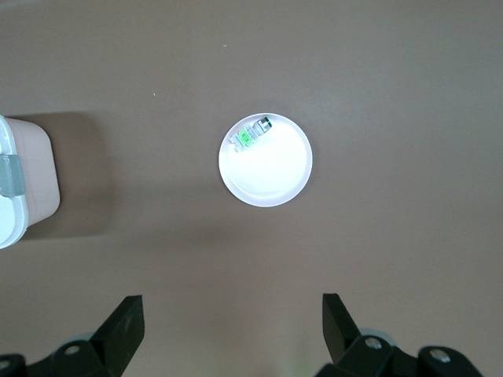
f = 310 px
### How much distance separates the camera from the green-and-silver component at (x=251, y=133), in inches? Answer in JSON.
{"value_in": 22.9}

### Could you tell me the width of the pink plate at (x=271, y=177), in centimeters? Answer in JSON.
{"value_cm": 18.5}

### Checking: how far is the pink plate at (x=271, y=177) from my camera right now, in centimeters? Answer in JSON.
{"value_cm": 61.9}

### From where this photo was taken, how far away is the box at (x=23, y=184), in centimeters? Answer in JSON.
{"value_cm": 48.5}

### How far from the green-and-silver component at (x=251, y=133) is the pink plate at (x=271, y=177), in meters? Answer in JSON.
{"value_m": 0.098}

